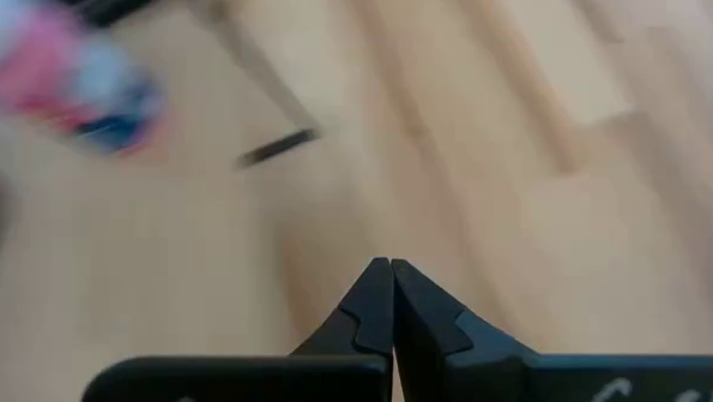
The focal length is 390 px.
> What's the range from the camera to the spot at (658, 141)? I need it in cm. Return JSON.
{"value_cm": 24.9}
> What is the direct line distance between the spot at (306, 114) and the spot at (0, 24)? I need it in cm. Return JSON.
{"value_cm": 22.2}
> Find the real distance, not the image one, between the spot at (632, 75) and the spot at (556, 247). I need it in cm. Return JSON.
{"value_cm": 13.2}
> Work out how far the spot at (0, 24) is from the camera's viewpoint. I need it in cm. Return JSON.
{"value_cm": 11.1}
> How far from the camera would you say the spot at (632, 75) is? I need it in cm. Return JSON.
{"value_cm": 26.4}
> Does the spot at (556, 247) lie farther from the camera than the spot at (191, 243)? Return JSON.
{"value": true}
